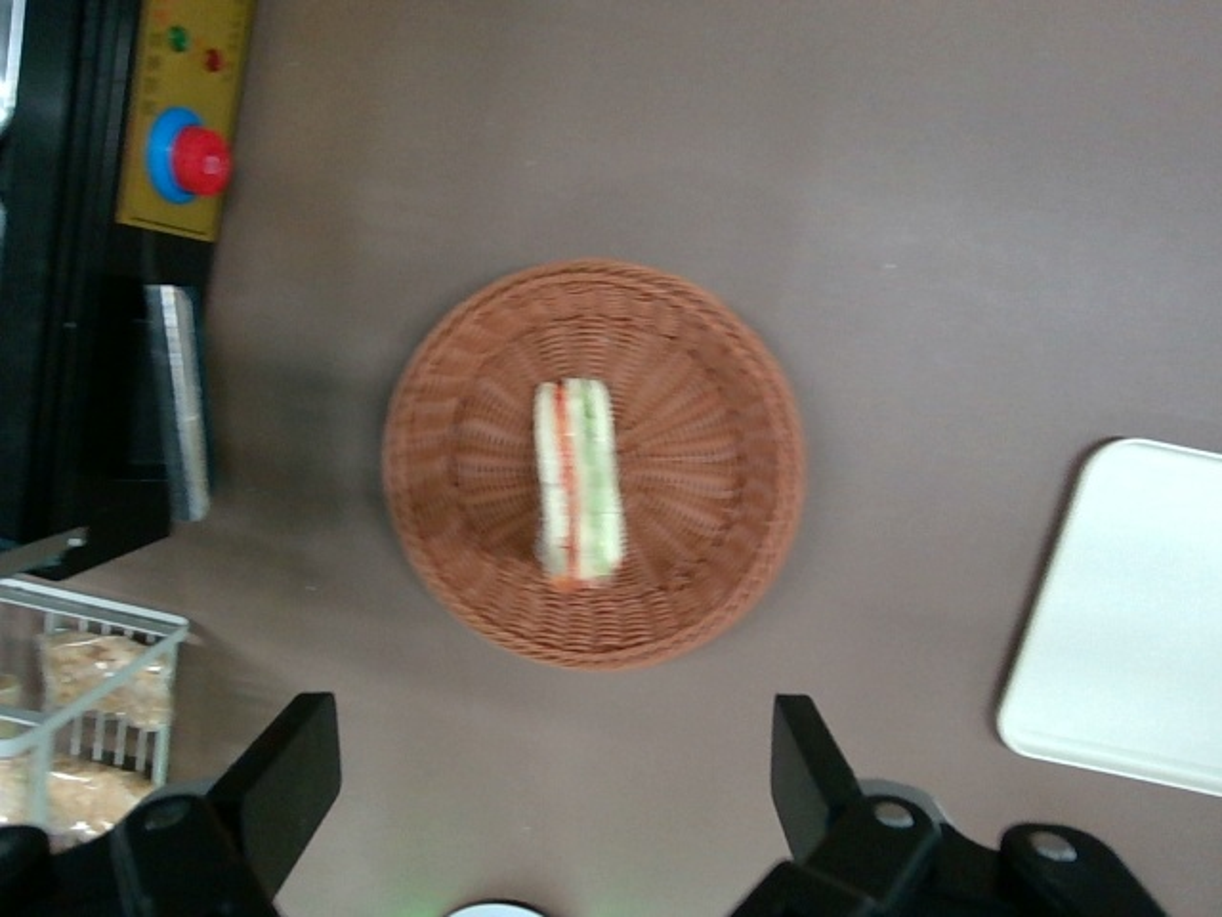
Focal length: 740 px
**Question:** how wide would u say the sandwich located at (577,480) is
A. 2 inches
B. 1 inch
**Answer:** A

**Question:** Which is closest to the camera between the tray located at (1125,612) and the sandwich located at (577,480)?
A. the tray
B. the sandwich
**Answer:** B

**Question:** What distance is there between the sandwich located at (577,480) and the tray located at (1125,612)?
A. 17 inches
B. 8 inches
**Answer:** A

